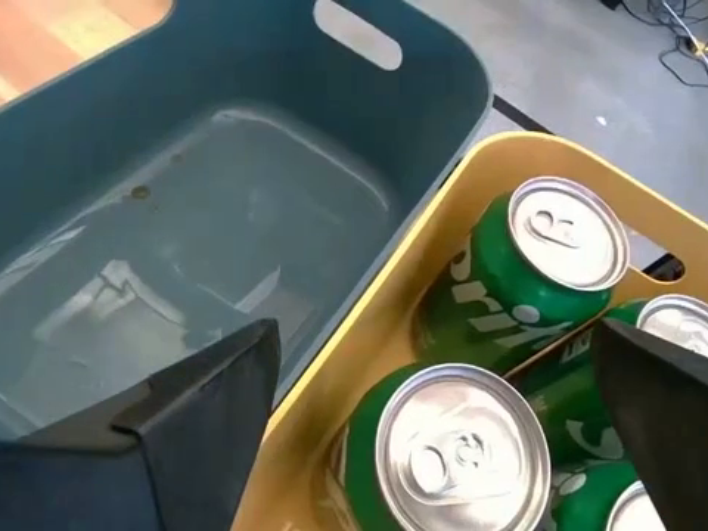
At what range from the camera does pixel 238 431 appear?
0.09 m

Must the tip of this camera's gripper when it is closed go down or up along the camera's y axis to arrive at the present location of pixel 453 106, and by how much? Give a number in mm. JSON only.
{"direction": "up", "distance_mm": 107}

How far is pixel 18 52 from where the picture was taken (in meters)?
0.34

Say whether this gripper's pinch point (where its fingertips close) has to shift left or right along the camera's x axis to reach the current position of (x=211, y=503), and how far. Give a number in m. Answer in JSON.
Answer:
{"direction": "left", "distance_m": 0.043}

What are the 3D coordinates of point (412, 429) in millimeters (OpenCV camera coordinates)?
(18, 50, 143)

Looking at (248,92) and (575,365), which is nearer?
(575,365)

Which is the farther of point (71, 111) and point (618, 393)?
point (71, 111)

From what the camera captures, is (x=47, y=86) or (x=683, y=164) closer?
(x=47, y=86)

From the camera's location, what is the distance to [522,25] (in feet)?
6.92

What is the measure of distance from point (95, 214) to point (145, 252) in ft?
0.12

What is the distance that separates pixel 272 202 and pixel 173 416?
26.1cm

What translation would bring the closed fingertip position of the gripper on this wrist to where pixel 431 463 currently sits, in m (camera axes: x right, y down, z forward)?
(0.003, 0.041, 0.032)

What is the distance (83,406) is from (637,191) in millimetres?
292

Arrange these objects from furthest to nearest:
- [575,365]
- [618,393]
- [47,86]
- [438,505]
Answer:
[47,86], [575,365], [438,505], [618,393]

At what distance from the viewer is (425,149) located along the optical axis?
0.951 feet

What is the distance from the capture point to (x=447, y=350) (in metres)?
0.25

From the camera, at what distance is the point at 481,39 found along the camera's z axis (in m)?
1.99

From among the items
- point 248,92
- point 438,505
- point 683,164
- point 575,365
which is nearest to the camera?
point 438,505

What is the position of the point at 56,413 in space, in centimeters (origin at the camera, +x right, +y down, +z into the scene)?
(-14.3, 7.2, 24.1)

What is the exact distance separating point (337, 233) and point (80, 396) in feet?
0.54

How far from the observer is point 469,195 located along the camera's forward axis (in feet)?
0.74

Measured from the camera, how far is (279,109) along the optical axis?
13.47 inches

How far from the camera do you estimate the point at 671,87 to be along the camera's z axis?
2.15 meters

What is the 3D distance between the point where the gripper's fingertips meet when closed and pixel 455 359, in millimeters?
149

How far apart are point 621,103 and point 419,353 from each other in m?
2.21

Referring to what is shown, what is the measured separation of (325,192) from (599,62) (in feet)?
7.54

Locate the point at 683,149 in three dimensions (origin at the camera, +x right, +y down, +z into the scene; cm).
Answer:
(144.7, -50.9, 194.5)
